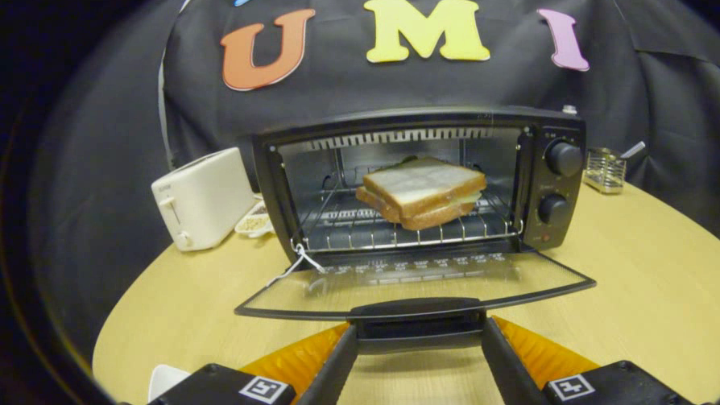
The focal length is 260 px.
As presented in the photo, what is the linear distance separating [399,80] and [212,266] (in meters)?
0.651

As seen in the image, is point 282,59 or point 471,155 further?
point 282,59

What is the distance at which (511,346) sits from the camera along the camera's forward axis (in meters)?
0.086

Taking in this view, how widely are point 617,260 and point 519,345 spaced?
284 millimetres

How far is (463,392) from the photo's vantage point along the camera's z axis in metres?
0.134

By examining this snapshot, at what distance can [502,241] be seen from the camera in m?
0.272

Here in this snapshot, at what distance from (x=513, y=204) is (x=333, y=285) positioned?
239 millimetres

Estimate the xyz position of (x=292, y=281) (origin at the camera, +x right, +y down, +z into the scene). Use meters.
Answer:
(-0.096, 0.118, 0.330)

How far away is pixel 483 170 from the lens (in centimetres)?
35.2

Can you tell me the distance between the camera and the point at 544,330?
0.163m

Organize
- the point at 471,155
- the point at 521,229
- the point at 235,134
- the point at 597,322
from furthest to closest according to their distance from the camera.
the point at 235,134
the point at 471,155
the point at 521,229
the point at 597,322

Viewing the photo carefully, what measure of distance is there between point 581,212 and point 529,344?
39.7cm

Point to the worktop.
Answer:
(661,285)

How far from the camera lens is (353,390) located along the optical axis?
0.156 metres

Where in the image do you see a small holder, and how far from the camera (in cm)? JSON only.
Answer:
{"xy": [606, 170], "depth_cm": 36.9}

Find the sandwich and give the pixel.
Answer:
(420, 192)

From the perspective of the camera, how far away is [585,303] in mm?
169

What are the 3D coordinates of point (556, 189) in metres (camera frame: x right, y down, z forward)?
(0.199, -0.020, 0.210)

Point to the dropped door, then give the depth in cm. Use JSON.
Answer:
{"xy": [417, 285], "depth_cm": 27.8}

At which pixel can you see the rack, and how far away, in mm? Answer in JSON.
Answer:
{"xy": [348, 228], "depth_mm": 351}

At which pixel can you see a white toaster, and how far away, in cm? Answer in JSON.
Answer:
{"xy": [200, 198], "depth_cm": 41.4}

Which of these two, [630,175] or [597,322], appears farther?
[630,175]

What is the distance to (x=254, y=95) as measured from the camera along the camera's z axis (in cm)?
65.5
